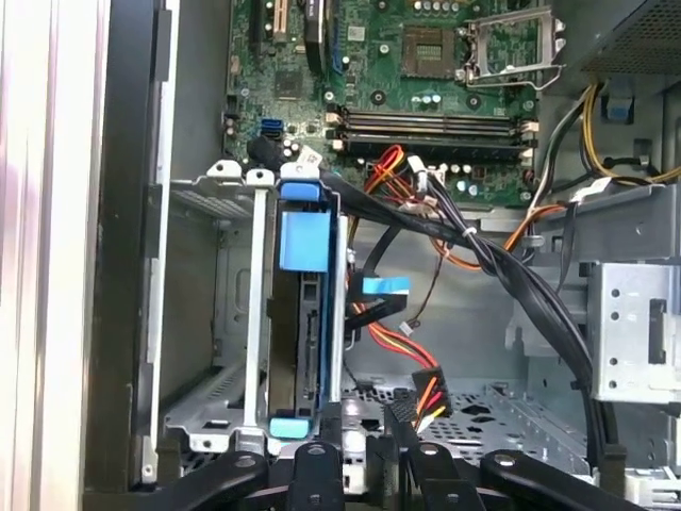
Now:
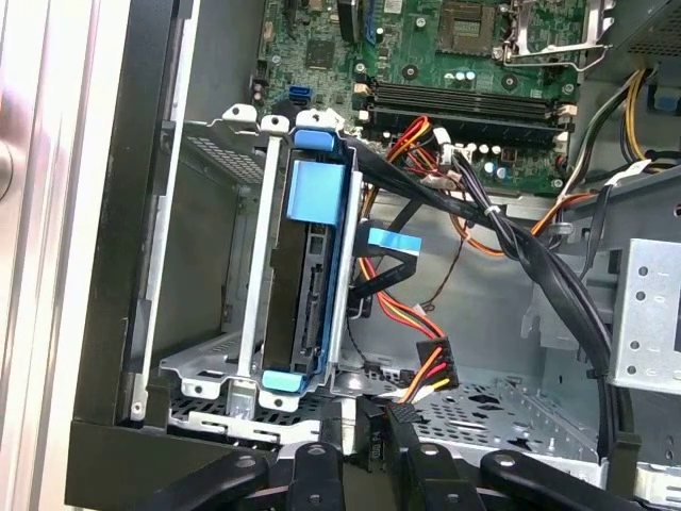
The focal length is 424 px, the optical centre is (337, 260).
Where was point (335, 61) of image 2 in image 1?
[304, 90]
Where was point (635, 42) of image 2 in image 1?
[587, 62]
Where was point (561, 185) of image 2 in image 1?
[529, 198]
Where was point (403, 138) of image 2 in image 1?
[380, 169]
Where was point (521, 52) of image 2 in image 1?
[482, 73]
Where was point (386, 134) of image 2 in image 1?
[361, 160]
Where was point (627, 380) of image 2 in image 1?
[609, 394]
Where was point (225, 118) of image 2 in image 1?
[209, 175]
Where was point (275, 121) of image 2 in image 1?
[259, 175]
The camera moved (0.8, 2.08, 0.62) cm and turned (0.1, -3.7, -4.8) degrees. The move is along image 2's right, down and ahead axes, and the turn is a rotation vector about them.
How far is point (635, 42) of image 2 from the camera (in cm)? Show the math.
In image 1: (587, 62)
Lens distortion: small
Without the rotation = (587, 62) rotated by (-0.1, 3.7, 4.8) degrees = (642, 78)
Parallax in y = 78 - 42 = 36 px
Pixels from centre = 78 - 260 = -182 px
Depth = (focal length * move down - pixels from centre * move ahead) / parallax = (424 * 2.08 - (-182) * 0.62) / 36 = (881.92 - (-112.84)) / 36 = 994.76 / 36 = 27.6 cm
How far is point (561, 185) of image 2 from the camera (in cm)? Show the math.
In image 1: (529, 198)
Lens distortion: small
Without the rotation = (529, 198) rotated by (-0.1, 3.7, 4.8) degrees = (568, 215)
Parallax in y = 215 - 185 = 30 px
Pixels from centre = 215 - 260 = -45 px
Depth = (focal length * move down - pixels from centre * move ahead) / parallax = (424 * 2.08 - (-45) * 0.62) / 30 = (881.92 - (-27.9)) / 30 = 909.82 / 30 = 30.3 cm
